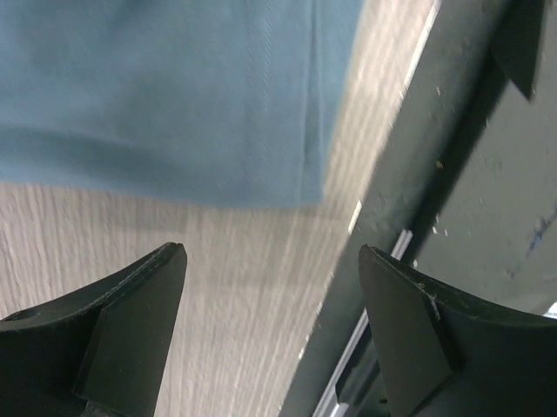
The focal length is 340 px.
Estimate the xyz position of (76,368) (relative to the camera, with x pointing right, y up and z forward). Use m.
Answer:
(-0.041, -0.032, 0.068)

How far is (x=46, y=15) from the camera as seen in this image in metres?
0.112

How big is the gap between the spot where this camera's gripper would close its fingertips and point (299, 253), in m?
0.030

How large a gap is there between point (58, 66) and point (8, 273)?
0.353 ft

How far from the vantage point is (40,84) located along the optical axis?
0.405ft

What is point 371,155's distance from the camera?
0.152 metres

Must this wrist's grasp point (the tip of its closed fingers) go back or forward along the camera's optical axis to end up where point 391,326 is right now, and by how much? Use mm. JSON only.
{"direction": "back", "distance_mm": 41}

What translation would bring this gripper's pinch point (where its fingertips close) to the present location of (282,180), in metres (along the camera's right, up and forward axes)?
(0.005, 0.032, 0.003)

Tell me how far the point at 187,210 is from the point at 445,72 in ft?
0.435

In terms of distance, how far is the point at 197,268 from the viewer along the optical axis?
6.85 inches

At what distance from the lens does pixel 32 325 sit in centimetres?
6.0

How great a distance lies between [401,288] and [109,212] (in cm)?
12.6

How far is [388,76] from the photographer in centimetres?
13.5

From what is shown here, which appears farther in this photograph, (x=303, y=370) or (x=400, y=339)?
(x=303, y=370)

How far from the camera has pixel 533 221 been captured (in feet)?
0.572

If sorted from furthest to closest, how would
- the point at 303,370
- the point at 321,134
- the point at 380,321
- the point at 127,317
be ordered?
the point at 303,370
the point at 321,134
the point at 380,321
the point at 127,317

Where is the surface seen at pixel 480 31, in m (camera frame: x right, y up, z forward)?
(0.087, 0.077, 0.145)

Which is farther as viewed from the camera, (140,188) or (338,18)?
(140,188)

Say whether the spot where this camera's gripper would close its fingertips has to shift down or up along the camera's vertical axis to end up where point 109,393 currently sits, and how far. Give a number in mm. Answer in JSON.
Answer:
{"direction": "down", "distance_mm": 26}

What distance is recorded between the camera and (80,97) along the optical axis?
0.414ft

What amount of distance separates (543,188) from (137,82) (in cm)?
19.0

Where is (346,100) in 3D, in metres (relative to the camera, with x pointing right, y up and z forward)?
(0.027, 0.045, 0.138)

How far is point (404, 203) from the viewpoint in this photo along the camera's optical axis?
0.609 feet

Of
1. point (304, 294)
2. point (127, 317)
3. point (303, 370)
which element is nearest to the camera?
point (127, 317)

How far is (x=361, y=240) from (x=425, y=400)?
114mm

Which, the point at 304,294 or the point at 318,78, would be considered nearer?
the point at 318,78
